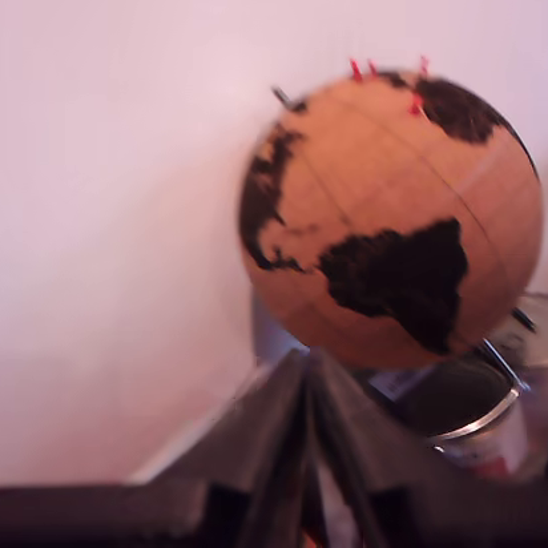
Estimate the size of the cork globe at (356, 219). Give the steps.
Actual span: about 22.5 cm
Edge pixels: (238, 219), (542, 219)
Span in pixels = 542 - 238 = 304 px
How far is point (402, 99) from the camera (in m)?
0.416
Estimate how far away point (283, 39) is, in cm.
56.6
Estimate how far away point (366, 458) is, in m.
0.085
